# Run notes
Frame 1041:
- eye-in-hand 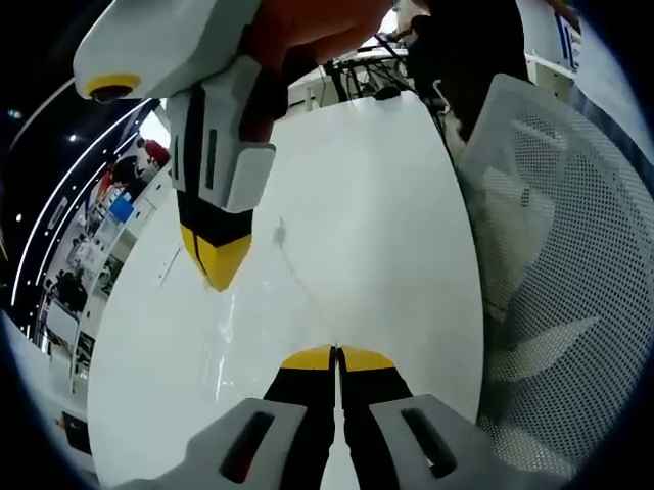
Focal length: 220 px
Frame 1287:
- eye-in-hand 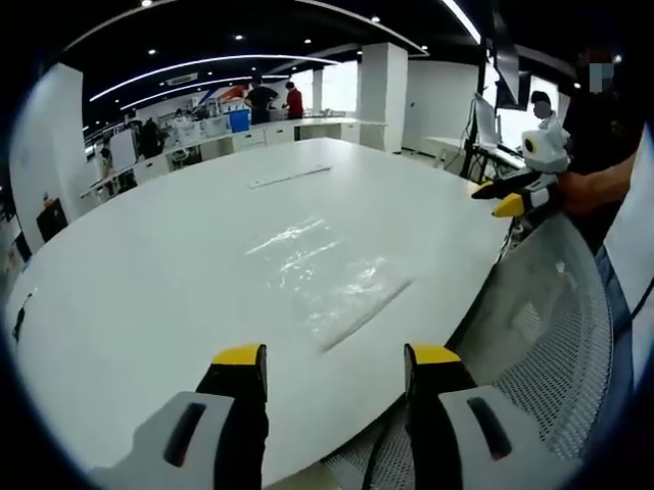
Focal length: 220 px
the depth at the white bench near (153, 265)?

I'd say 29.8 centimeters.

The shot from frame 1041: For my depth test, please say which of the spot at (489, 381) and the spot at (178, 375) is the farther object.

Probably the spot at (178, 375).

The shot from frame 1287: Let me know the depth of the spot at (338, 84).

Looks like 479.8 centimeters.

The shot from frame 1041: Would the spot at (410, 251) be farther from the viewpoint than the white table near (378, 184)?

no

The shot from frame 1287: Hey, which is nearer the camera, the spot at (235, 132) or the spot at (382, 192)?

The spot at (382, 192) is the nearer one.

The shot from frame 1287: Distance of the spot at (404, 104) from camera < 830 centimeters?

yes

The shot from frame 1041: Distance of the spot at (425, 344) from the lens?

Around 16.5 centimeters.

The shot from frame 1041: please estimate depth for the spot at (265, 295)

Its depth is about 26.2 centimeters.

